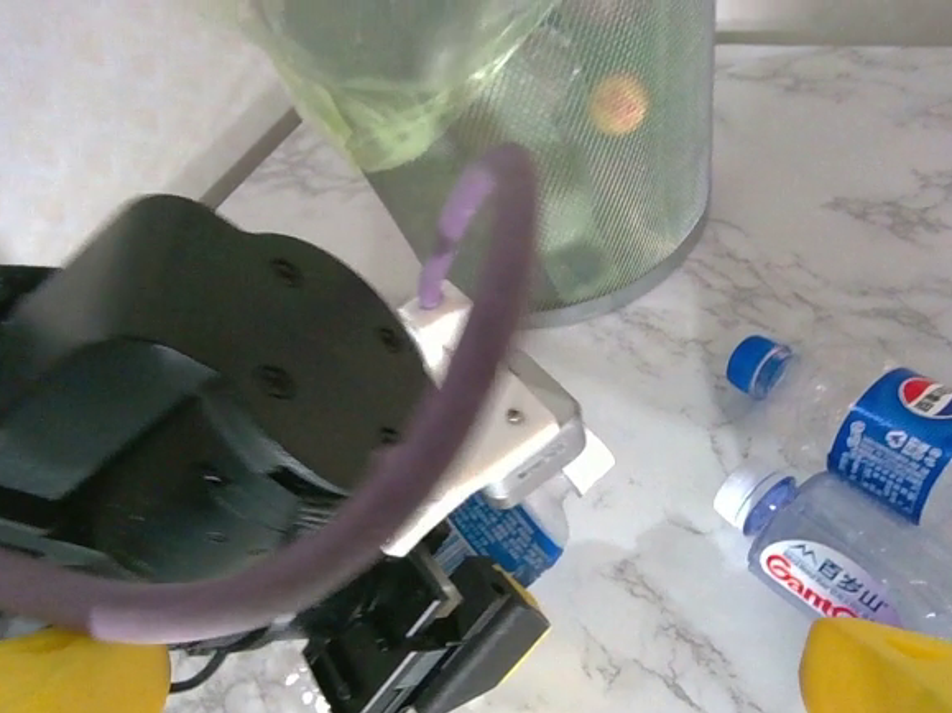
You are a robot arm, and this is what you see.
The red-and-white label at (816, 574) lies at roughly 24.7 centimeters from the camera.
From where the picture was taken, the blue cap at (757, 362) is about 32.6 centimeters away.
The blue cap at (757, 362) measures 2.7 centimeters across.
